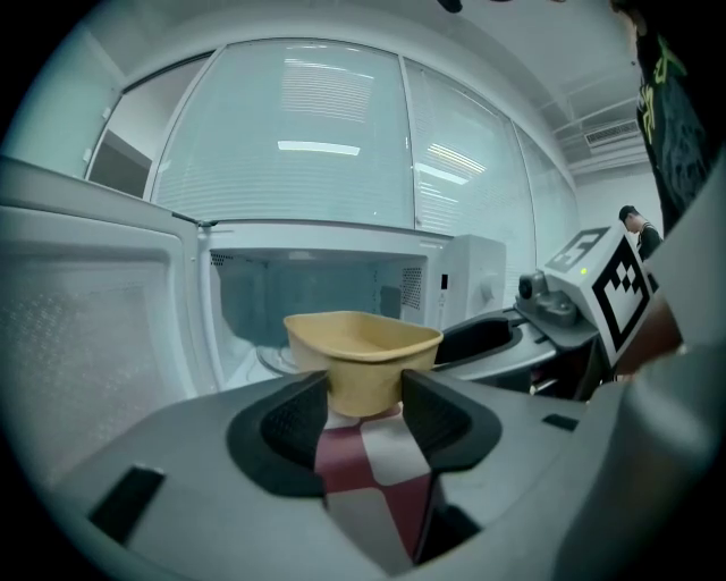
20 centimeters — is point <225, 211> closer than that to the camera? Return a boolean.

False

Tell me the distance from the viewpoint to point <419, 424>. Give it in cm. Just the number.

7.2

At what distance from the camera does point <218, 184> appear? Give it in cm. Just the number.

44.7

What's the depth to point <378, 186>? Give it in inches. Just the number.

23.5

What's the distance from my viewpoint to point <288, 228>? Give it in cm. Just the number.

17.9

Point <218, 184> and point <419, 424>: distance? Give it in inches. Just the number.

31.6

